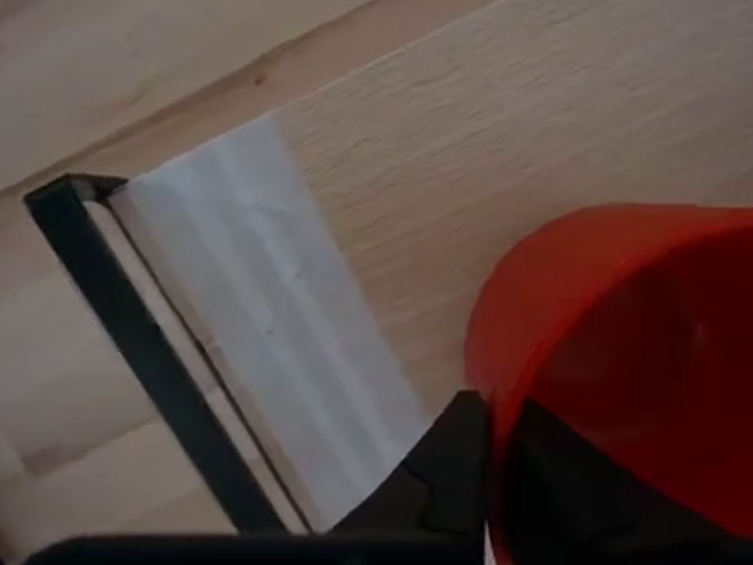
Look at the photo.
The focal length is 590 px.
### how far ahead of the gripper tips is the red mug at 726,389 along its axis
Report lengths in meters.
approx. 0.045 m

### Would a move to the left bring the gripper in line with the red mug at 726,389?
no

